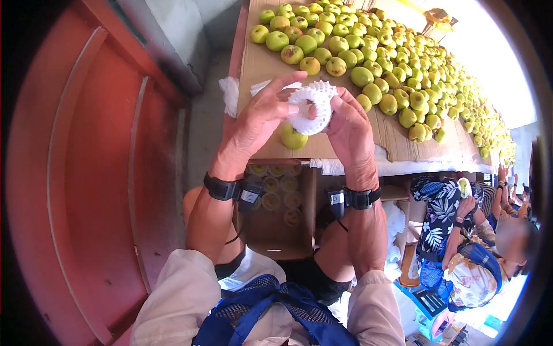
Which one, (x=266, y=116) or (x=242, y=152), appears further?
(x=242, y=152)

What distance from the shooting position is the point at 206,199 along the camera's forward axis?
28.9 cm

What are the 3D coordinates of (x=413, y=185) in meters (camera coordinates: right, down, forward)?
(0.627, 0.030, 0.618)

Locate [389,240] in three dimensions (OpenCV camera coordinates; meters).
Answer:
(0.508, 0.269, 0.625)

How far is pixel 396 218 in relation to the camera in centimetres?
60.1

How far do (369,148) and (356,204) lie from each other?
0.107 meters

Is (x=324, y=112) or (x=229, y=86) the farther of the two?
(x=229, y=86)

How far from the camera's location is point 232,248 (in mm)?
434

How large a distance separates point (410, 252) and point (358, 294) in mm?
629

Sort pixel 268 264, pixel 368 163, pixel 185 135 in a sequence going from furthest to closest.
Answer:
pixel 185 135 → pixel 268 264 → pixel 368 163

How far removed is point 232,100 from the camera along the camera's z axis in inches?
16.29

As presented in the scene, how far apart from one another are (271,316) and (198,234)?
204 mm

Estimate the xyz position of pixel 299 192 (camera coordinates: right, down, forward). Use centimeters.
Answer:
(10.8, 5.8, 78.4)

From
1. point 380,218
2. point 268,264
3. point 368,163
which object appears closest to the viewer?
point 368,163

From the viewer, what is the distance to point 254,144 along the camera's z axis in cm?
27.8

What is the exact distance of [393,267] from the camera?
0.573 metres

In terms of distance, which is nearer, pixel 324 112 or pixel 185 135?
pixel 324 112

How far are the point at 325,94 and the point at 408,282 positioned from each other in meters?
0.981

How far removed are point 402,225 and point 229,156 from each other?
75.0cm

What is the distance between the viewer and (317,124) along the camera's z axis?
9.15 inches

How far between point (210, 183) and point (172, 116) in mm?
650

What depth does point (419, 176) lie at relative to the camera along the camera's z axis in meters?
0.586

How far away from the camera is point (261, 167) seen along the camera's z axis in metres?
0.744
